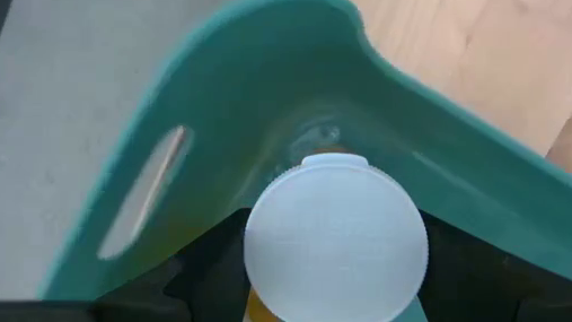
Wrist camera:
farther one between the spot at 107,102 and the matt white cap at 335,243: the spot at 107,102
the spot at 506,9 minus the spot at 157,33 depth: -94.3 cm
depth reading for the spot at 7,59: 121.3 cm
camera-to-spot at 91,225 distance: 9.2 cm
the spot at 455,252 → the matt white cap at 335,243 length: 2.6 cm
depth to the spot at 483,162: 12.2 cm
